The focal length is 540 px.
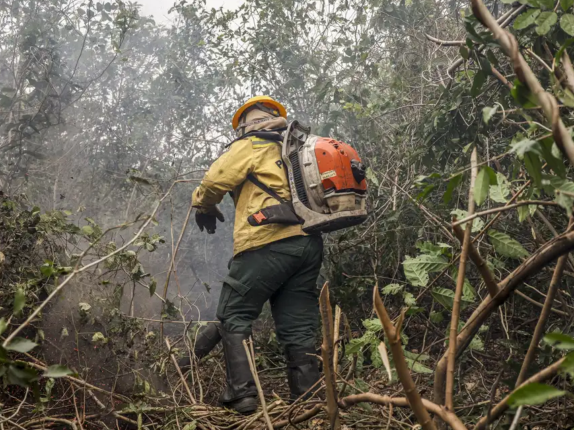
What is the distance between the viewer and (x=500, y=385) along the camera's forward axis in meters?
2.97

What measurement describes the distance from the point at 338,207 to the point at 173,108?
23.1 ft

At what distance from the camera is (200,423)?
259 centimetres

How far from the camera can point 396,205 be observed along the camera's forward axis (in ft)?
13.2

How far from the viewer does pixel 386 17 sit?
22.1 feet

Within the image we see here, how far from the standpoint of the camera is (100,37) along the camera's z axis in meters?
11.3

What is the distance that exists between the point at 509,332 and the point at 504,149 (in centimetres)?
111

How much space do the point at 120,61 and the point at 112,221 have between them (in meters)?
3.95

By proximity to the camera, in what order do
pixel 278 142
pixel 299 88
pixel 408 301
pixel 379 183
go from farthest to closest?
pixel 299 88 > pixel 379 183 > pixel 278 142 > pixel 408 301

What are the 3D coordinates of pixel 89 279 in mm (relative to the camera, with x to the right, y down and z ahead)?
(-1480, 481, 3966)

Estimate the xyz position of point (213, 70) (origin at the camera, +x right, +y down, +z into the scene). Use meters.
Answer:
(-1.31, -2.57, 9.55)

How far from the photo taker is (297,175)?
3552 millimetres

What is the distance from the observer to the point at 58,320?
10.7ft

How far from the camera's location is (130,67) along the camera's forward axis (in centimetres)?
1072

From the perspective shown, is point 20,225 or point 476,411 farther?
point 20,225

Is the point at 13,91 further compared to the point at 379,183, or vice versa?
the point at 13,91

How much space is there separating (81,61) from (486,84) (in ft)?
35.4

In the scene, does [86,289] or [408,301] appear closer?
[408,301]

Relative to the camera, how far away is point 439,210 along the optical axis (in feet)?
11.6

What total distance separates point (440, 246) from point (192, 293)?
884 cm

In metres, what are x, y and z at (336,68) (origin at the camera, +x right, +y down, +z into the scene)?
(0.66, -1.94, 7.17)

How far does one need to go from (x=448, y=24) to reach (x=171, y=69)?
5.80 metres

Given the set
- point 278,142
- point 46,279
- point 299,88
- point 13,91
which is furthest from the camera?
point 299,88
